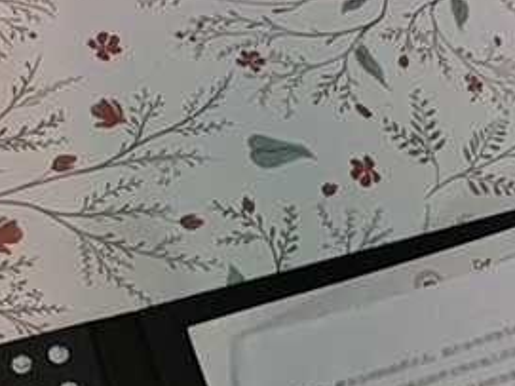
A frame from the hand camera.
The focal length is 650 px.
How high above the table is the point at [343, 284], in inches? 0.0
